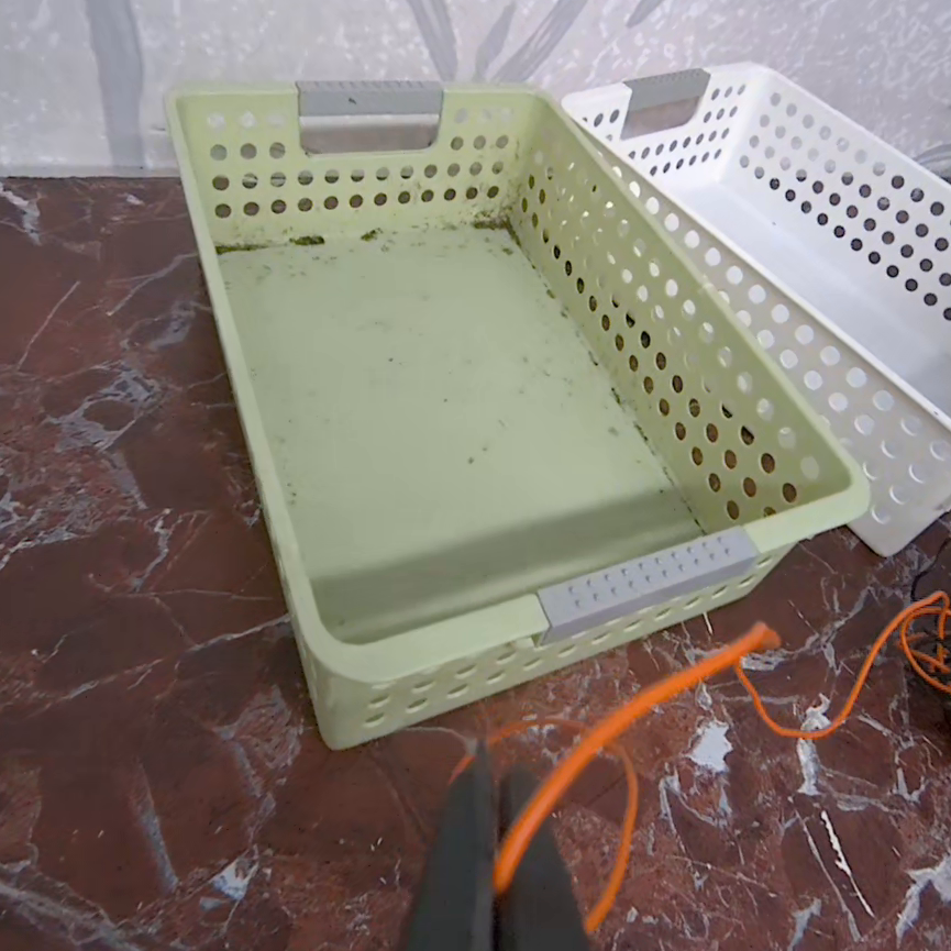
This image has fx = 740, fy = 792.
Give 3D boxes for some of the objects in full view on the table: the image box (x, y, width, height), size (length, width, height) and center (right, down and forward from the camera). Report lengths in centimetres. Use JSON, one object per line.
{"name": "green plastic basket", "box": [167, 84, 700, 664], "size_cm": [29.9, 21.1, 8.5], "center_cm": [-0.4, -5.8, 33.5]}

